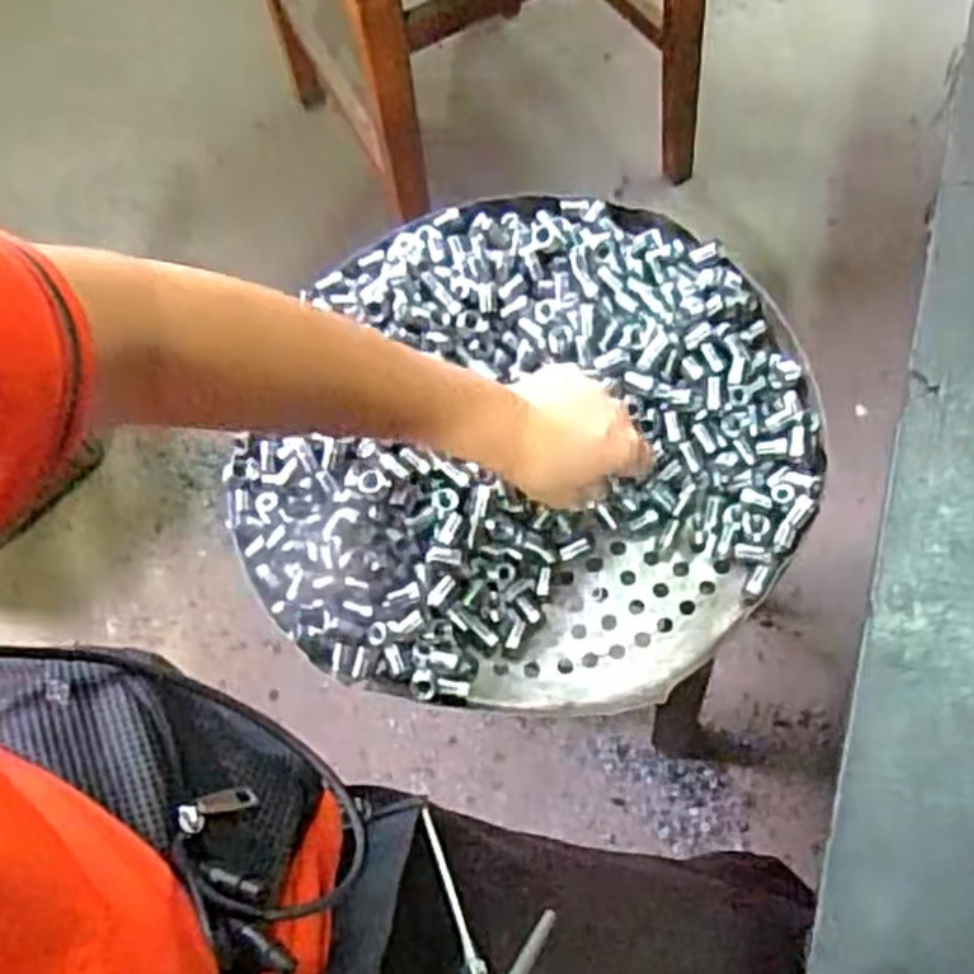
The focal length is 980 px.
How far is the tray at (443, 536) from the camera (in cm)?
64.6
